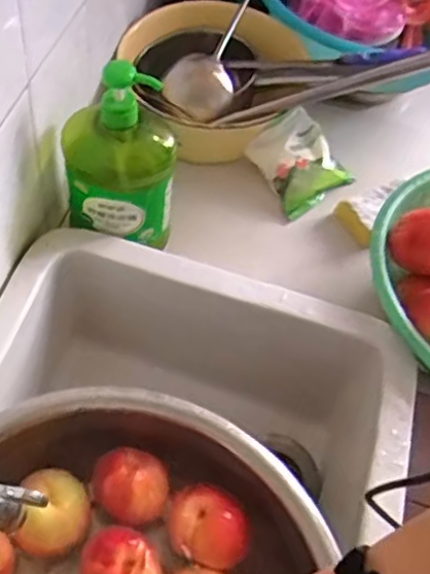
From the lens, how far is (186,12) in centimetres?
84.6

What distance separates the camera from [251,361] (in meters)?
0.788

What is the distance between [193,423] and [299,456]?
190 mm

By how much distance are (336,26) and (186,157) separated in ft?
0.929

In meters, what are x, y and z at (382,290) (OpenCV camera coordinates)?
(0.164, 0.001, 0.700)

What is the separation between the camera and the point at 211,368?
81.7cm

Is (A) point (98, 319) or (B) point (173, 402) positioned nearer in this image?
(B) point (173, 402)

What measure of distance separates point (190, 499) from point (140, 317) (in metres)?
0.232

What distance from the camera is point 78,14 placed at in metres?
0.649

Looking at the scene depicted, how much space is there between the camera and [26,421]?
0.589 meters

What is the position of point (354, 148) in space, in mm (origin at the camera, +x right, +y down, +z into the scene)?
(184, -187, 913)

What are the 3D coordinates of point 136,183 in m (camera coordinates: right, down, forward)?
(-0.082, -0.107, 0.681)

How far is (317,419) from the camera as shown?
2.717 ft

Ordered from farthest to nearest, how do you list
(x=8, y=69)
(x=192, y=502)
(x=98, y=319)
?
(x=98, y=319) → (x=192, y=502) → (x=8, y=69)

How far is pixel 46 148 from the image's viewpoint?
2.250 feet

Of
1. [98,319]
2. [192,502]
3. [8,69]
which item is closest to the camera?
[8,69]

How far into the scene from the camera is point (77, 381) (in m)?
0.879

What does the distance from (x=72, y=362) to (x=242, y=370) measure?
0.222 meters

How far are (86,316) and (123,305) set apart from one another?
0.064m

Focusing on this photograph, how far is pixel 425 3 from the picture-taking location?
3.043ft

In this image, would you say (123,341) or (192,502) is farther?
(123,341)

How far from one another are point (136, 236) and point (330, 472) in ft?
1.237

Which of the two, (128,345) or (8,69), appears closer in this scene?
(8,69)
